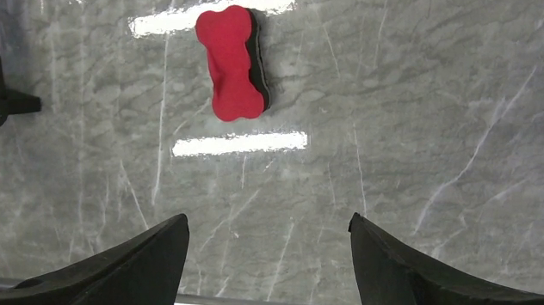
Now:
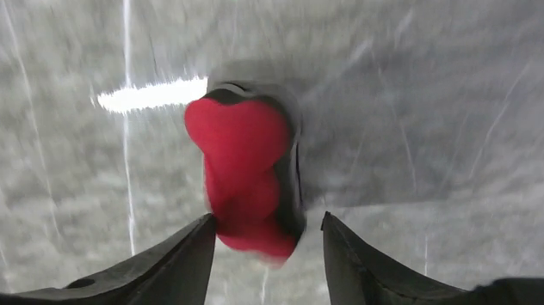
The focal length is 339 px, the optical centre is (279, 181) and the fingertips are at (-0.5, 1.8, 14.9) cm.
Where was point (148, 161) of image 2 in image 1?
[178, 56]
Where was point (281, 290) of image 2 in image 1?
[256, 174]
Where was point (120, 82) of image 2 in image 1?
[169, 1]
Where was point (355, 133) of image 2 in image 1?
[297, 34]
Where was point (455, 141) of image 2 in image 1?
[359, 38]
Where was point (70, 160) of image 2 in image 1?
[134, 56]
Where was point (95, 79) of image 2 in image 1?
out of view
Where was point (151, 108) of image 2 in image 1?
[183, 19]
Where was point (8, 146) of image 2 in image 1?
[104, 46]
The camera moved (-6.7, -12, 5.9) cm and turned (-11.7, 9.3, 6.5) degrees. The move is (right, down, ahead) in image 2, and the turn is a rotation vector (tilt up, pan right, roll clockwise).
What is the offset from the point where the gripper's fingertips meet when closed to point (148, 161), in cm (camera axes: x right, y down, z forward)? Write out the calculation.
Match in image 1: (178, 56)
Lens distortion: small
Corrected for the turn = (178, 56) rotated by (11.7, -9.3, -6.5) degrees = (79, -25)
Disparity in y = -25 - 161 = -186 px
Pixels from centre = -25 - 181 = -206 px
Depth = (focal length · move down - pixels from centre · move ahead) / disparity = (339 · (-12) - (-206) · 5.9) / (-186) = (-4068 - (-1215.4)) / (-186) = -2852.6 / (-186) = 15.3 cm
Right of the camera = (x - centre x) · depth / focal length = (148 - 279) · 15.3 / 339 = -5.9 cm
Down from the camera = (y - centre y) · depth / focal length = (161 - 181) · 15.3 / 339 = -0.9 cm
From the fingertips = (right, down, depth) - fingertips = (-5.9, -0.9, 15.3) - (-0.5, 1.8, 14.9) = (-5.4, -2.7, 0.4) cm
Between the fingers? no
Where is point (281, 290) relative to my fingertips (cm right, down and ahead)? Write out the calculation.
Match in image 1: (256, 174)
Lens distortion: small
Corrected for the turn = (256, 174) rotated by (11.7, -9.3, -6.5) degrees = (193, 108)
Disparity in y = 108 - 290 = -182 px
Pixels from centre = 108 - 181 = -73 px
Depth = (focal length · move down - pixels from centre · move ahead) / disparity = (339 · (-12) - (-73) · 5.9) / (-182) = (-4068 - (-430.7)) / (-182) = -3637.3 / (-182) = 20.0 cm
Right of the camera = (x - centre x) · depth / focal length = (281 - 279) · 20.0 / 339 = 0.1 cm
Down from the camera = (y - centre y) · depth / focal length = (290 - 181) · 20.0 / 339 = 6.4 cm
From the fingertips = (right, down, depth) - fingertips = (0.1, 6.4, 20.0) - (-0.5, 1.8, 14.9) = (0.6, 4.6, 5.1) cm
Between the fingers? no
